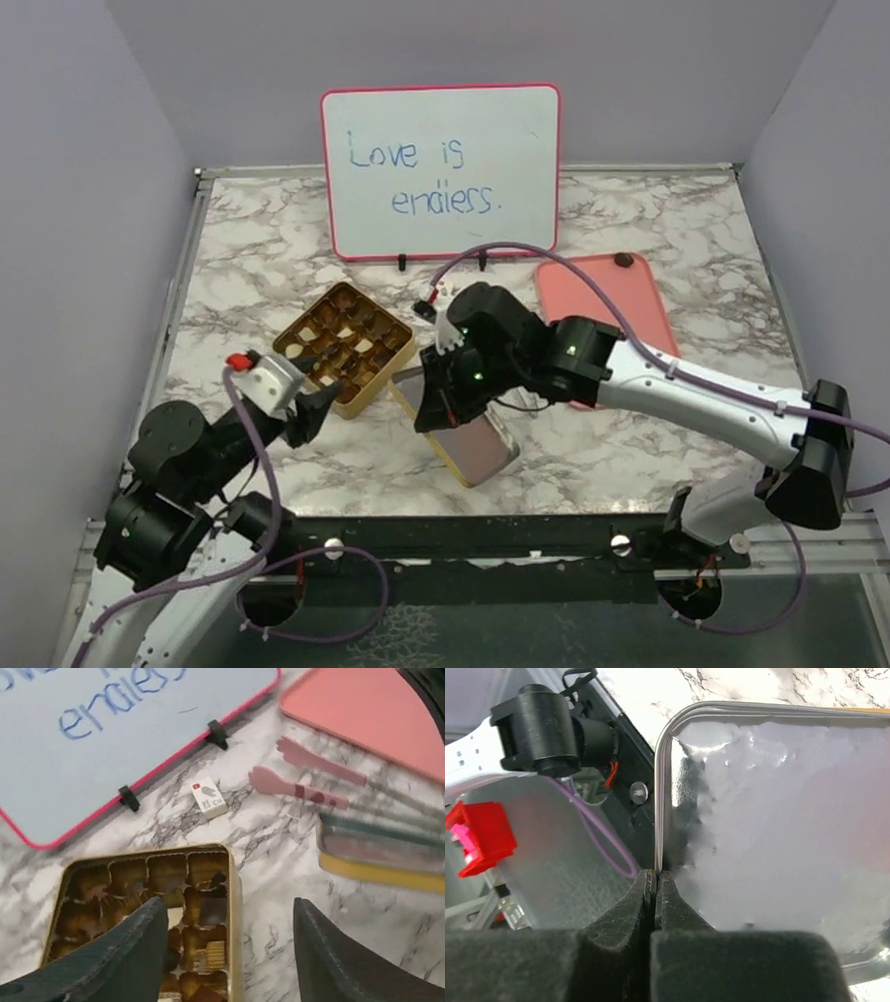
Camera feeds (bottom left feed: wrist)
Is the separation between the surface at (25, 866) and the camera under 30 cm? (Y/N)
N
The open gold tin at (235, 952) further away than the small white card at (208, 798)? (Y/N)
N
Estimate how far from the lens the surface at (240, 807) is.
54.6 cm
